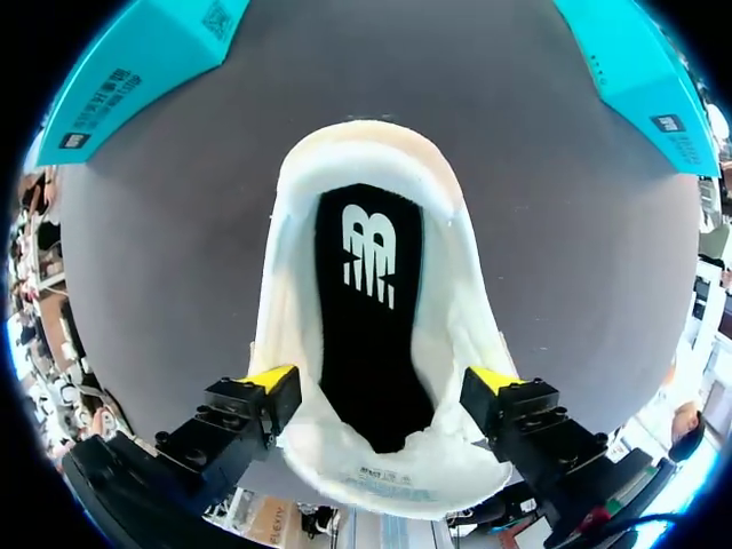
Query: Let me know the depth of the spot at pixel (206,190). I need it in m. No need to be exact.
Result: About 0.15m
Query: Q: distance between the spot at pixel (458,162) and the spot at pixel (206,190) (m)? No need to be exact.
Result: About 0.20m
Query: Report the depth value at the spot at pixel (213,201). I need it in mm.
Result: About 155mm
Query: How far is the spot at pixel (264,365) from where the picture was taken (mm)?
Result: About 94mm
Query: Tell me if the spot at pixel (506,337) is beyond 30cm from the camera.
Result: No
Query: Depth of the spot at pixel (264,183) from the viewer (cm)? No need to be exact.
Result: About 15cm
